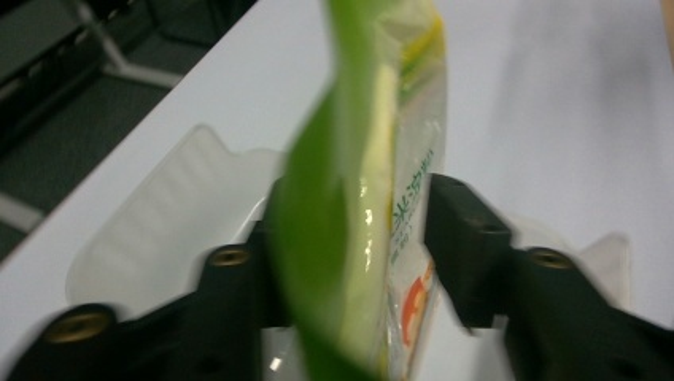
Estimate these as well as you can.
What depth would a depth sensor at the camera report for point (x=318, y=16)? Round it. Reply in plain English. In this image, the depth of point (x=318, y=16) is roughly 0.47m.
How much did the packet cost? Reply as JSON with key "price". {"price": "can't tell from the photo"}
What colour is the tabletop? The tabletop is white.
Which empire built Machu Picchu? The Inca Empire
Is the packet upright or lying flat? The packet is being held upright.
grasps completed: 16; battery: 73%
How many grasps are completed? 16 grasps
